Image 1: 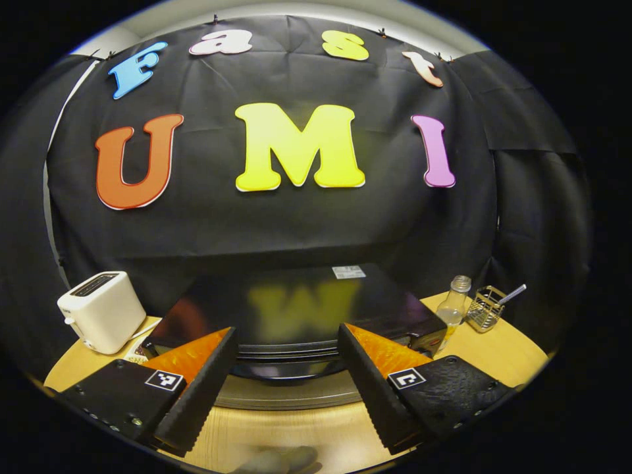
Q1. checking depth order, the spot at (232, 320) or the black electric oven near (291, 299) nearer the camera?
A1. The spot at (232, 320)

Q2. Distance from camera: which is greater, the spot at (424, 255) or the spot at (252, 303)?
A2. The spot at (424, 255)

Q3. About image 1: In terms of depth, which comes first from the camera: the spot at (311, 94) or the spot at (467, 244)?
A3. The spot at (311, 94)

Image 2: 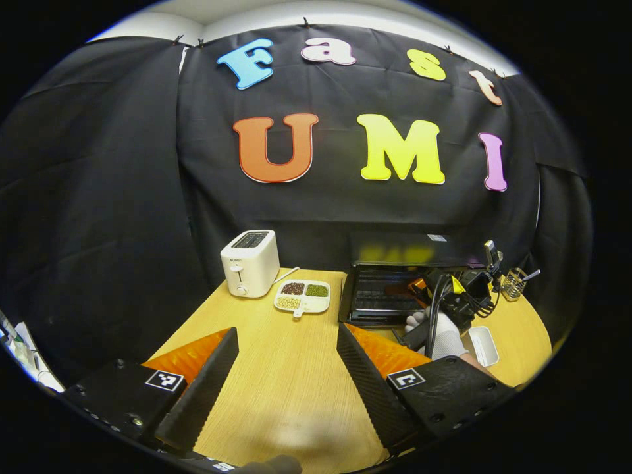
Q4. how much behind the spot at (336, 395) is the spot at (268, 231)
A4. 44.1 centimetres

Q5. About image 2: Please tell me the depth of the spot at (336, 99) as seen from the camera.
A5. 65.7 centimetres

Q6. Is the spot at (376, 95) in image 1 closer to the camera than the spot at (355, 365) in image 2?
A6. No

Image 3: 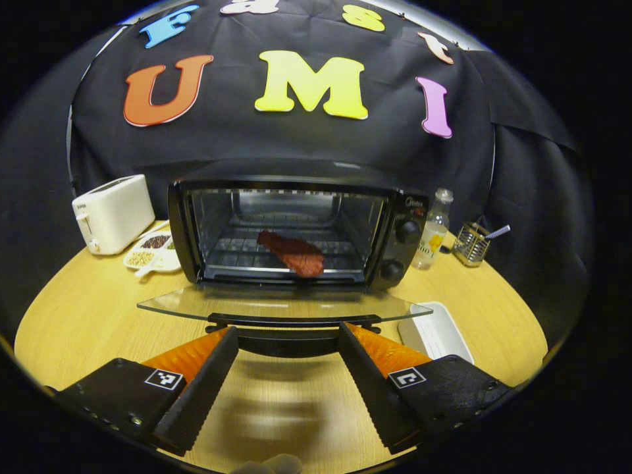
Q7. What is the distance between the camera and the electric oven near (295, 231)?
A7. 43.9 centimetres

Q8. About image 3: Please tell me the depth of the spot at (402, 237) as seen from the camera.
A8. 27.7 centimetres

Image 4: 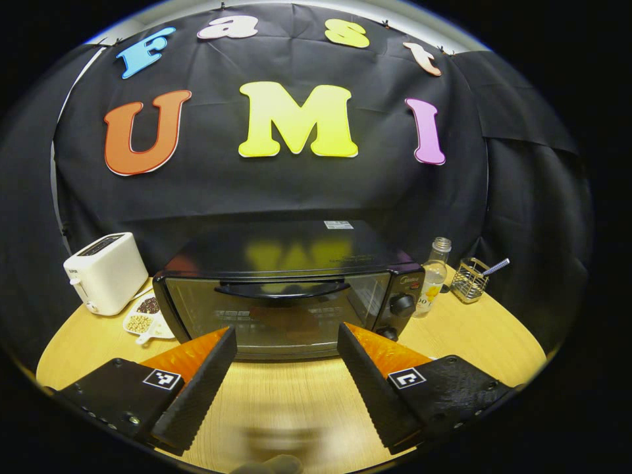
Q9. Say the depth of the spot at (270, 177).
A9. 57.0 centimetres

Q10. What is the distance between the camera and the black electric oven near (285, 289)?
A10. 20.8 centimetres

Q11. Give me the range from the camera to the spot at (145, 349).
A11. 24.2 centimetres

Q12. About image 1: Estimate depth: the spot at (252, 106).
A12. 47.6 centimetres

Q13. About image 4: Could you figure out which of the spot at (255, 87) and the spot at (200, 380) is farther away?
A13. The spot at (255, 87)

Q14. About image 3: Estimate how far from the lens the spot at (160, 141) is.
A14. 45.2 centimetres

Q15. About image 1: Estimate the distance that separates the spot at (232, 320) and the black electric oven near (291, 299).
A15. 8.2 centimetres

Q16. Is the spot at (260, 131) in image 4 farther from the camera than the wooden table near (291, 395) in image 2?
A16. Yes

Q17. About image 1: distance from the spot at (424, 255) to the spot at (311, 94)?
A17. 69.7 centimetres

